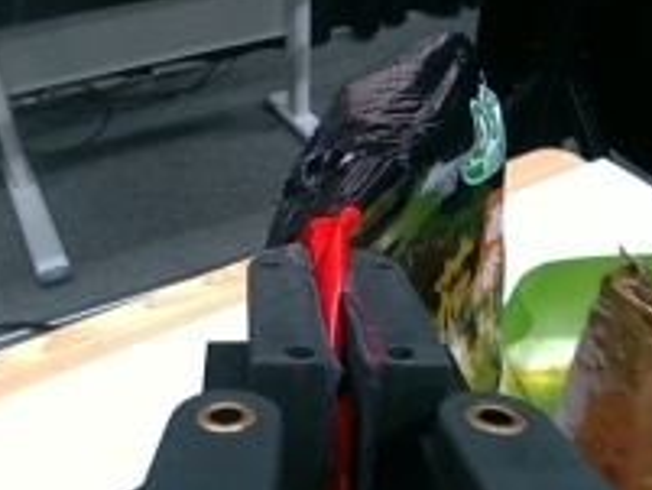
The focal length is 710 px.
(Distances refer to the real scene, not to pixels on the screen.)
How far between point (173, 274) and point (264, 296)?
138.1 centimetres

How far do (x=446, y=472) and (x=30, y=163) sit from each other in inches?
72.62

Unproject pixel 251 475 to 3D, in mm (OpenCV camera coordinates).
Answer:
(-7, 20, 62)

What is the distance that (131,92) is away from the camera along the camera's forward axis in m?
2.024

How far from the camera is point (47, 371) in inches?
16.47

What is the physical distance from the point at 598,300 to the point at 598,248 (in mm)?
325

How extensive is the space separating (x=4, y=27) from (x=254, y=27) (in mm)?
575

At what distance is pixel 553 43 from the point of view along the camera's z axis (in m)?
1.324

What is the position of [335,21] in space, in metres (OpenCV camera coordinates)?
(0.025, -0.719, 2.306)

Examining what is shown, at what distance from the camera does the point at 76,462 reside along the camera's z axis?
36.2 centimetres

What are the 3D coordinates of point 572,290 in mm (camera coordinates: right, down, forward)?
(86, 16, 259)

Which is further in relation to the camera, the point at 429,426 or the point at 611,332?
the point at 611,332

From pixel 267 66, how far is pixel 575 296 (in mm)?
2001

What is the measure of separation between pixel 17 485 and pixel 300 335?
12.99 inches

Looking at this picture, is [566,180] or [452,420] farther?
[566,180]

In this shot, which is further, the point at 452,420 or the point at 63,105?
the point at 63,105

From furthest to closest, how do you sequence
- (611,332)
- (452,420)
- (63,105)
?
(63,105) → (611,332) → (452,420)

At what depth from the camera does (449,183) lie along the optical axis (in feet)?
0.494

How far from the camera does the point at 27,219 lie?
151.3 centimetres

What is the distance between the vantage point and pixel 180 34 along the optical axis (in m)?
1.634

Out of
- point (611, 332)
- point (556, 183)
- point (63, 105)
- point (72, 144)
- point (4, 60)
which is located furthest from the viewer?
point (63, 105)

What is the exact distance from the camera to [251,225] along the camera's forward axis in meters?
1.564

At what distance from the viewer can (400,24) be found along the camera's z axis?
2422 mm
